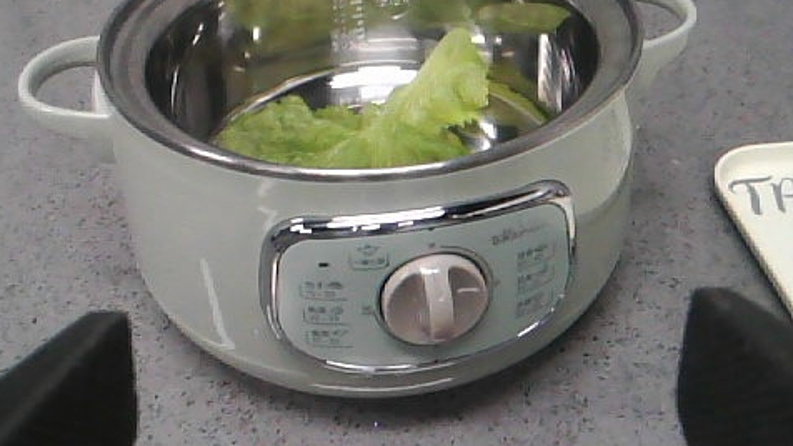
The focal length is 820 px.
Looking down the gripper's axis, the fingertips are behind the pot at <412, 280> by 15 cm.
